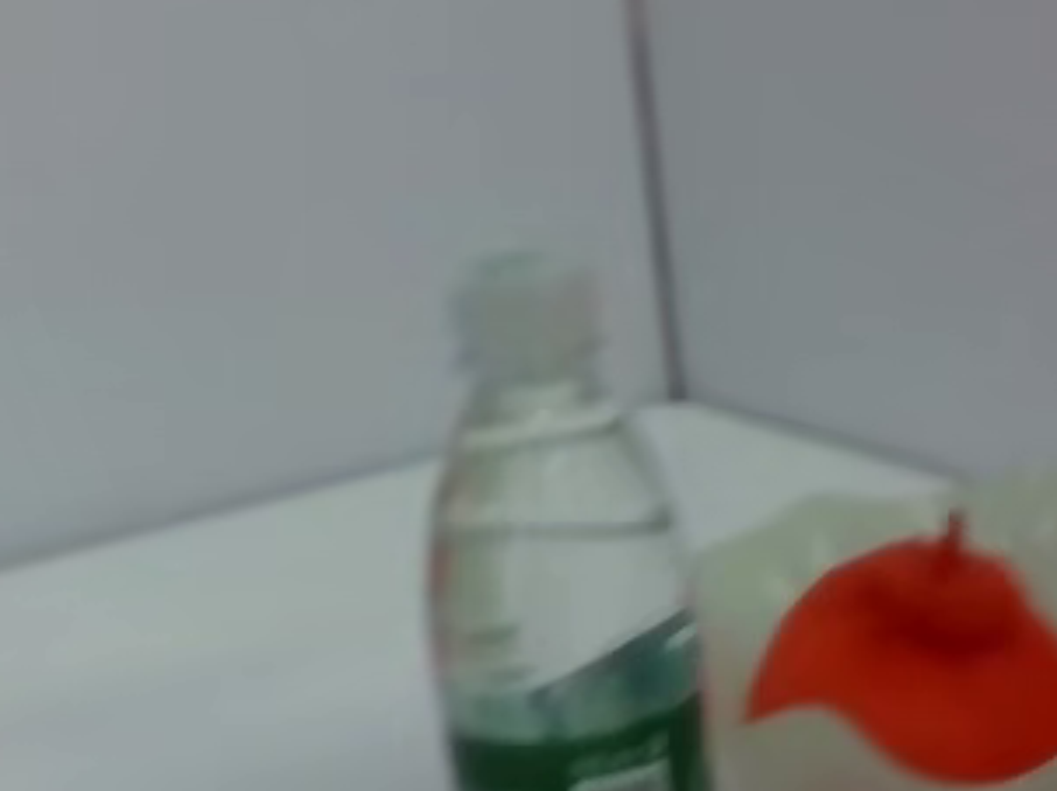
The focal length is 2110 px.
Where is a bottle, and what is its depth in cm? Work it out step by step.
Position in the image: (565, 624)
Edge pixels: (438, 679), (698, 644)
Size in pixels = sqrt((698 - 438)^2 + (679 - 644)^2) = 262 px
Actual size ≈ 5.7 cm
Distance = focal length * actual size / size in pixels = 2110 * 5.7 / 262 = 45.9 cm
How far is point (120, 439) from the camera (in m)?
0.97
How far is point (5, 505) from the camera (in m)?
0.96
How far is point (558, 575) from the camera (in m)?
0.45
